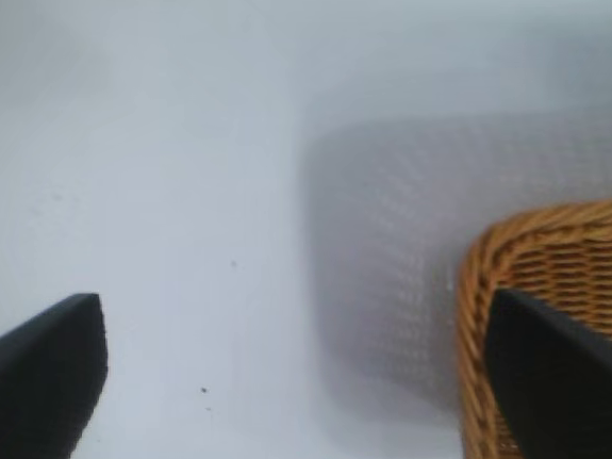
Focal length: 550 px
### How far does the point at column 259, row 26 lie from the point of view of this shot? No need to be exact.
About 292 mm.

### Range to the point at column 475, row 359? No need to be exact.
Roughly 295 mm.

### Tell me how far it is between the point at column 580, row 430 and the point at column 225, row 224. No need to be exact.
Approximately 240 mm.

### At what distance from the camera does the point at column 580, row 430 appear? No need to be exact.
It's roughly 90 mm from the lens.

### Judging by depth only, is the point at column 48, row 458 nearer to the viewer than the point at column 225, row 224?
Yes.

### At what distance from the camera does the point at column 564, row 3 appear? No need to be exact.
304 mm or so.

### Has the point at column 102, row 238 got more than 600 mm of space between it and the camera?
No.

